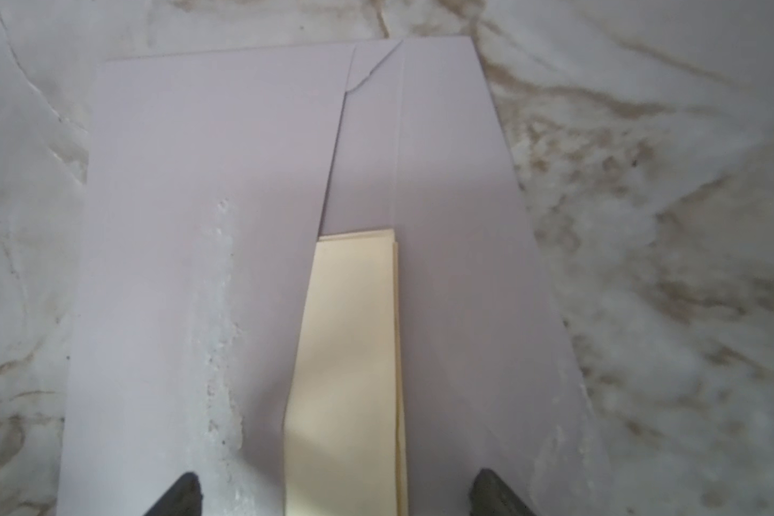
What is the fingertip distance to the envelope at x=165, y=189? about 10.3 cm
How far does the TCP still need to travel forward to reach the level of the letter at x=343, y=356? about 2.4 cm
